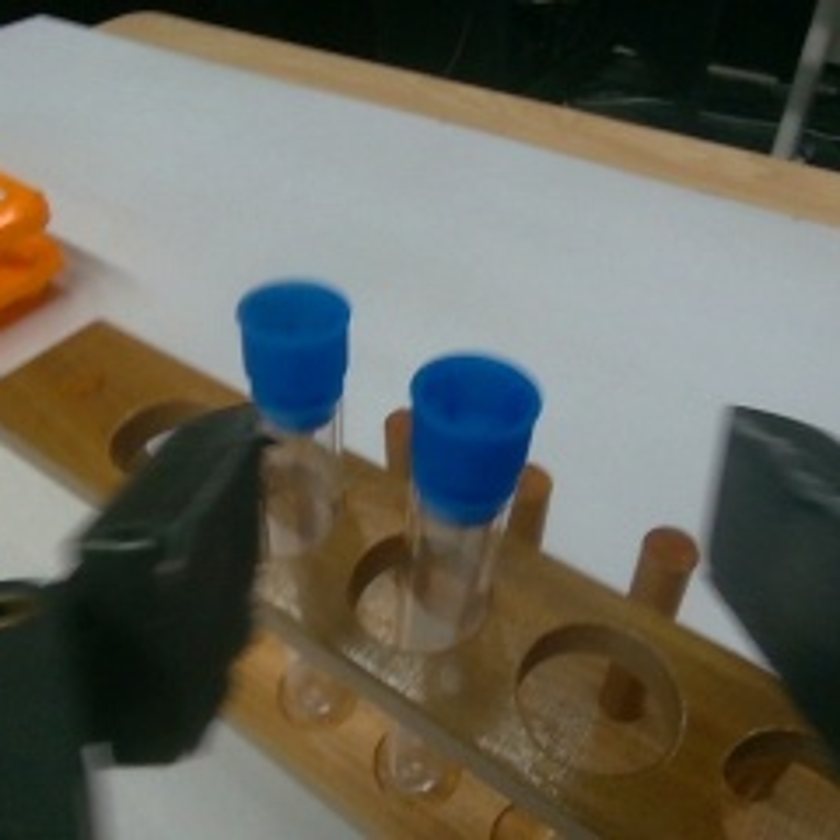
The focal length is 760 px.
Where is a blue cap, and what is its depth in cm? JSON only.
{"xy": [477, 400], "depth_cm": 9.7}
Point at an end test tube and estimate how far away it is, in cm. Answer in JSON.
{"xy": [292, 309], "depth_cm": 11.2}
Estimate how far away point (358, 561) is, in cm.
12.4
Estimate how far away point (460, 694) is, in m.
0.108
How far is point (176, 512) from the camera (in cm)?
6.9
